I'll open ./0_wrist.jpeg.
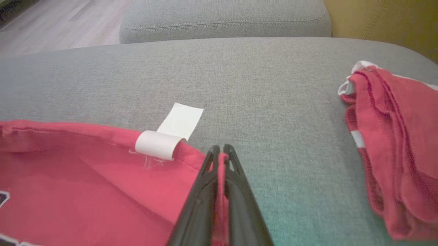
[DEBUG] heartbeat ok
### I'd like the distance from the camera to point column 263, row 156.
About 152 millimetres.

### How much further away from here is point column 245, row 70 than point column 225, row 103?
Estimated 32 millimetres.

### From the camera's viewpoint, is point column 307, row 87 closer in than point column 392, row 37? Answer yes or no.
yes

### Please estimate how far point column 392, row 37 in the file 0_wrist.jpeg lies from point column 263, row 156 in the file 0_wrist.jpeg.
Around 445 millimetres, point to point.

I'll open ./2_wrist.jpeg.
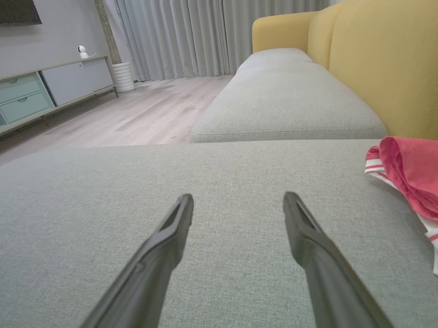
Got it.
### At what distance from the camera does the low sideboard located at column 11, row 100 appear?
Somewhere near 1868 millimetres.

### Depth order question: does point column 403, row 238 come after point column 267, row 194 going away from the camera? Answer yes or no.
no

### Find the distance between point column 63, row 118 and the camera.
2523 millimetres, roughly.

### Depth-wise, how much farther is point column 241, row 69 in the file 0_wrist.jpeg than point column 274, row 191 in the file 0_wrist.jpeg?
Point column 241, row 69 in the file 0_wrist.jpeg is 82 millimetres farther back.

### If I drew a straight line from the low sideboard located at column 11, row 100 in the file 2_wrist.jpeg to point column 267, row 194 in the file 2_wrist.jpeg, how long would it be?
~2392 millimetres

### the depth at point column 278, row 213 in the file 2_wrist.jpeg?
It's about 250 millimetres away.

